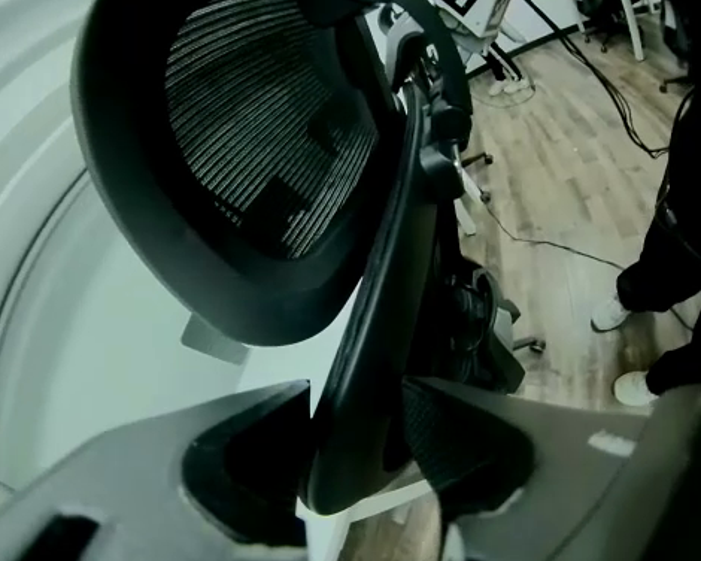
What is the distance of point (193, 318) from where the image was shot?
0.651 meters

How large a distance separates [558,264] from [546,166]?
707mm

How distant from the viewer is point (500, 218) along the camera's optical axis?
114.5 centimetres

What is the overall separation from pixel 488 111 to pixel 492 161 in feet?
2.721

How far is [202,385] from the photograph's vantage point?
0.843 m

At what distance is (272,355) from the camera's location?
67.6cm

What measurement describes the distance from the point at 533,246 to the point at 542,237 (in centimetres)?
7.0

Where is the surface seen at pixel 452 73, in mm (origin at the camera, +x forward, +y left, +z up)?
(212, -133, 266)

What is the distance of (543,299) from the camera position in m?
0.823

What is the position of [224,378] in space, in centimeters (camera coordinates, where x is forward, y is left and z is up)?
(91.3, 57.5, -45.3)

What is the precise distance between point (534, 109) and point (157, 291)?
2.761m

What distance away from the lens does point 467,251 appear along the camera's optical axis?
1.209m

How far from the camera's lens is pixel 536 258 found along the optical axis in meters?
0.914

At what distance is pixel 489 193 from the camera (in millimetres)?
1267

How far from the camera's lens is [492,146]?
1.411m

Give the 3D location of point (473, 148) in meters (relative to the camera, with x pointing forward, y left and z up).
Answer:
(1.547, -1.009, 1.073)

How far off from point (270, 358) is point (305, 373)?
0.204 m

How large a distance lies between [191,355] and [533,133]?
8.117ft
